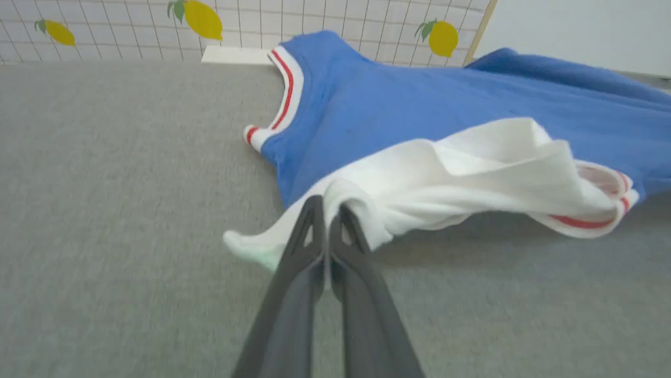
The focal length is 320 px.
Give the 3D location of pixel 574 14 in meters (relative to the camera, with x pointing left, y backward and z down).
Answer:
(-0.746, -0.999, -0.546)

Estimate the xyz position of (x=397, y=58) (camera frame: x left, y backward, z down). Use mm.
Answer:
(-162, -845, -346)

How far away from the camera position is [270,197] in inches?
7.54

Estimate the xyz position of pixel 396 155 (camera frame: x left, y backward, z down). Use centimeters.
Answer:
(-2.5, -13.2, -1.4)

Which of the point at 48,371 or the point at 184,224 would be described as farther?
the point at 184,224

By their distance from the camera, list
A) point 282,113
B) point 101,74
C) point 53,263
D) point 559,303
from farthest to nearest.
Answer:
point 101,74
point 282,113
point 559,303
point 53,263

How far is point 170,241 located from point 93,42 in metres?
0.832

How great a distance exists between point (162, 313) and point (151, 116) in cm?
15.7

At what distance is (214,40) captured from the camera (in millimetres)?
752

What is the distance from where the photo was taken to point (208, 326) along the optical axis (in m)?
0.140

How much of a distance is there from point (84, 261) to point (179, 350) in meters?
0.070

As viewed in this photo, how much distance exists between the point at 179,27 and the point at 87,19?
0.207 meters

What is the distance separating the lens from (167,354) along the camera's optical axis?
0.131 meters

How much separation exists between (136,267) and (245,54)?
722 mm

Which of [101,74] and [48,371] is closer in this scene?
[48,371]

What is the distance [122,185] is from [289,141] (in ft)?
0.352

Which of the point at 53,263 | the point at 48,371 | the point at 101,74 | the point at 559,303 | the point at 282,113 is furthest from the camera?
the point at 101,74

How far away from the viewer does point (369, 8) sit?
74.3 cm

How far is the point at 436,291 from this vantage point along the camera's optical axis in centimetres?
16.6

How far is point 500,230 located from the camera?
0.645 feet

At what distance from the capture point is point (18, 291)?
0.138m

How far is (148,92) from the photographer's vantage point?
0.254 metres

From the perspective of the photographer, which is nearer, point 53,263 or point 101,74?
point 53,263
